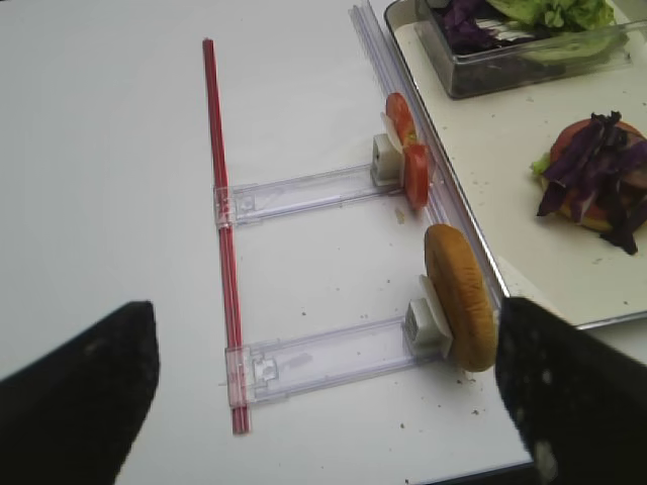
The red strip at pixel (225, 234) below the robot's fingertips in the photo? No.
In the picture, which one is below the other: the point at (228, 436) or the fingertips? The point at (228, 436) appears below the fingertips in the picture.
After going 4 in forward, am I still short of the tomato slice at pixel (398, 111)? Yes.
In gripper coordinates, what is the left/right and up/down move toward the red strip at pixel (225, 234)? Aligning the claw with the red strip at pixel (225, 234) in the tool frame takes 0.076 m to the left and 0.085 m down.
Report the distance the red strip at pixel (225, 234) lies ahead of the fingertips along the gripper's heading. Approximately 0.260 m.
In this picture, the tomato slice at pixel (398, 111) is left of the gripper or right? I'm going with right.
